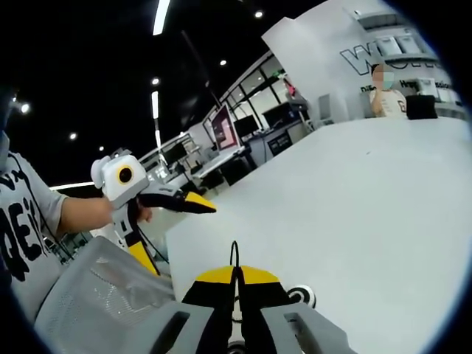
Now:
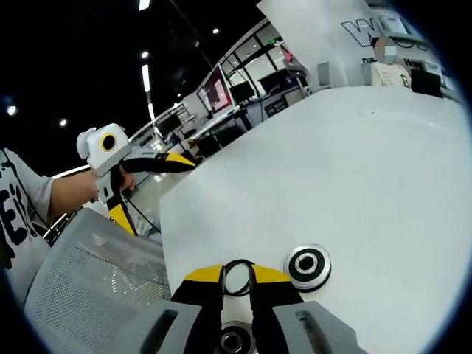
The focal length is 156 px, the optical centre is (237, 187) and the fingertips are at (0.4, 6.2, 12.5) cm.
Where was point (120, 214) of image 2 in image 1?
[140, 251]
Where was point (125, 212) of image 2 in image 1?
[146, 249]
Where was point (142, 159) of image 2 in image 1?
[160, 196]
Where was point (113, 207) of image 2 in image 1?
[133, 244]
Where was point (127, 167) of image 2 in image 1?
[144, 201]
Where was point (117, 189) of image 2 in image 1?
[135, 223]
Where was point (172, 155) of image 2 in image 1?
[191, 196]
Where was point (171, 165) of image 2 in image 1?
[190, 205]
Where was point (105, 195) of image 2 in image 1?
[122, 230]
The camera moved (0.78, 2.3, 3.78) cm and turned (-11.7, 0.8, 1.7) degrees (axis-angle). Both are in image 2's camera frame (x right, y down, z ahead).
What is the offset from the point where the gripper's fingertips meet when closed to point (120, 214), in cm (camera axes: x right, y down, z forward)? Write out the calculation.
Match in image 1: (140, 251)
Lens distortion: too large to triangulate
Estimated depth: about 15.2 cm
Right of the camera: about -14.5 cm
Down from the camera: about 3.3 cm
From the fingertips = (right, down, depth) - fingertips = (-14.5, 3.3, 15.2) - (0.4, 6.2, 12.5) = (-14.9, -2.9, 2.7) cm
If I closed now, would that point be between the fingertips? no
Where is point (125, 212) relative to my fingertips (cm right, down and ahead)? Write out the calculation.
Match in image 1: (146, 249)
Lens distortion: too large to triangulate
Estimated depth: about 16.1 cm
Right of the camera: about -14.3 cm
Down from the camera: about 3.1 cm
From the fingertips = (right, down, depth) - fingertips = (-14.3, 3.1, 16.1) - (0.4, 6.2, 12.5) = (-14.7, -3.1, 3.6) cm
If I closed now, would that point be between the fingertips? no
